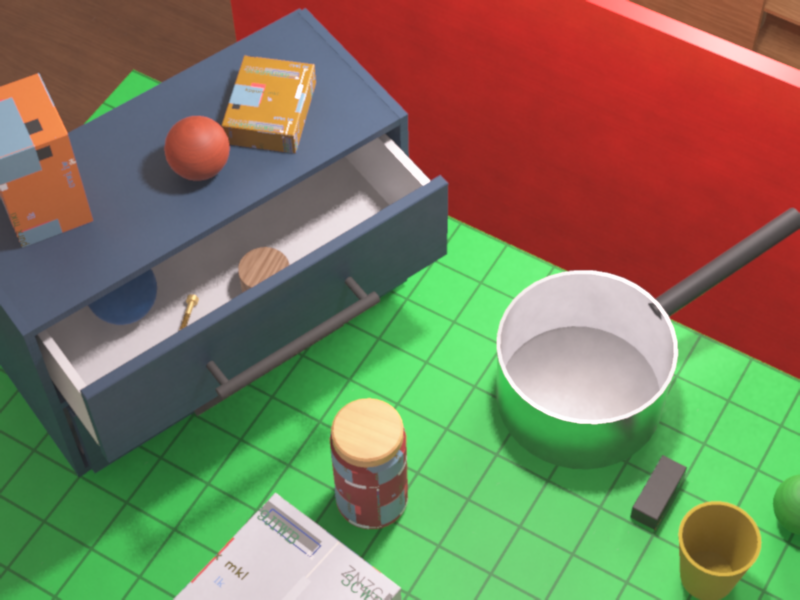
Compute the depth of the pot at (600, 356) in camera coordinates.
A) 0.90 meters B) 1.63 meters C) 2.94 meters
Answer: B
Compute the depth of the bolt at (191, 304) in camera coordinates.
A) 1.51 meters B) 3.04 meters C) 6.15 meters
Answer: A
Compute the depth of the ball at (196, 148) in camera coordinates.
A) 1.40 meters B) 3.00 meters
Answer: A
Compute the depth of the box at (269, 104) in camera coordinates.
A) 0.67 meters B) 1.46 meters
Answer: B
